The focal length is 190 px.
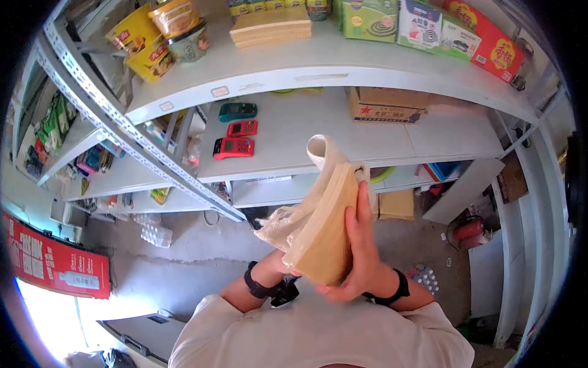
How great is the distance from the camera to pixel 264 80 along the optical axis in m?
0.331

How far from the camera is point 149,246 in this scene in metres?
1.293

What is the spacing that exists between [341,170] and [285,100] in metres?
0.700

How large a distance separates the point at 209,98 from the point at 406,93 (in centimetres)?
68.8

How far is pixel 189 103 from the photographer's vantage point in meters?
0.336

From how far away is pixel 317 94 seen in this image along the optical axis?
0.812 m

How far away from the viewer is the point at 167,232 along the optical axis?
1352 mm

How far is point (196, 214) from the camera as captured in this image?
1.493 meters

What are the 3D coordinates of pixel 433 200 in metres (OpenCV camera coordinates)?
(1.213, 0.145, 1.325)

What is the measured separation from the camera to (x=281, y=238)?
0.754ft

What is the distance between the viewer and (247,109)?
765 mm

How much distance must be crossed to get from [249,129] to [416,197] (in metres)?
1.437

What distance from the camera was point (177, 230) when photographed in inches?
55.78

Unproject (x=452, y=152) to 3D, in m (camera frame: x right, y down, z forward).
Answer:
(0.739, -0.139, 0.648)

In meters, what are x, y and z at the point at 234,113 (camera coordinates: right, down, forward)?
(-0.259, -0.305, 0.758)
